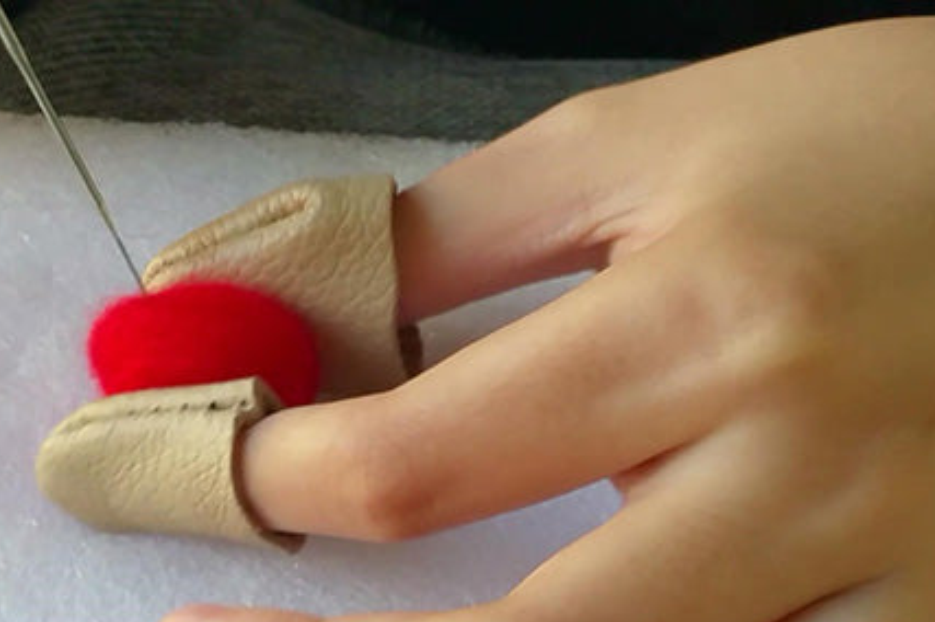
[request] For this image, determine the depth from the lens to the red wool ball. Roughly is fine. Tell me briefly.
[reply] It's about 11 inches away.
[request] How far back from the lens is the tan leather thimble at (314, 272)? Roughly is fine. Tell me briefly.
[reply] 11 inches.
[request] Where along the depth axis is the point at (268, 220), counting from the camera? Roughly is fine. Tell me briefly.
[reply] About 11 inches from the camera.
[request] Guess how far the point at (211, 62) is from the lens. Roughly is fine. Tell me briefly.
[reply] Estimated at 14 inches.
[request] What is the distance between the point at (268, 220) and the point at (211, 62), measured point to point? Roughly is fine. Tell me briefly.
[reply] roughly 3 inches
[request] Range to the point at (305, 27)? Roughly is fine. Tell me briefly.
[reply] The camera is 14 inches from the point at (305, 27).
